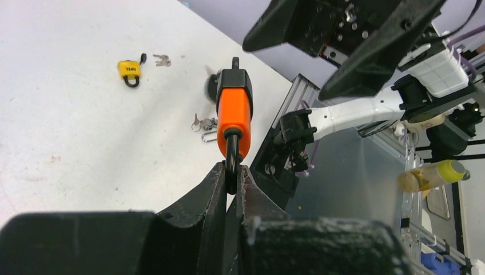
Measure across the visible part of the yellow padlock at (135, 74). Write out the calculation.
True span ~ 5.5 cm
Opposite edges: (131, 61), (139, 83)
Span in pixels = sqrt((139 - 131)**2 + (83 - 61)**2) = 23 px
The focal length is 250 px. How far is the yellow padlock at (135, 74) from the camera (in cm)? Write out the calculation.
Depth = focal length * true span / span in pixels = 250 * 5.5 / 23 = 59.8 cm
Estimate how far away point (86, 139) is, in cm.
51.2
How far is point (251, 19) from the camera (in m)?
0.78
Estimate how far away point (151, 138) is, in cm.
56.6
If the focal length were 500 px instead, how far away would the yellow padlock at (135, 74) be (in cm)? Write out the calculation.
Depth = focal length * true span / span in pixels = 500 * 5.5 / 23 = 119.6 cm
